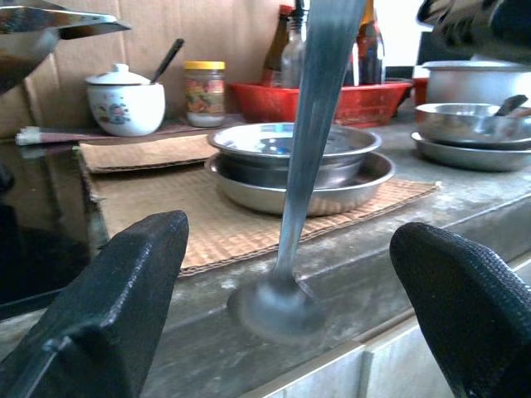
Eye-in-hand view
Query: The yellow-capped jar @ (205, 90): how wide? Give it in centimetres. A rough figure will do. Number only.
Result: 7
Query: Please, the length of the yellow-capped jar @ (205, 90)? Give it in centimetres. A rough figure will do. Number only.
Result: 12
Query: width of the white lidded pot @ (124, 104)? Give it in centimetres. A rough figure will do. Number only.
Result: 12
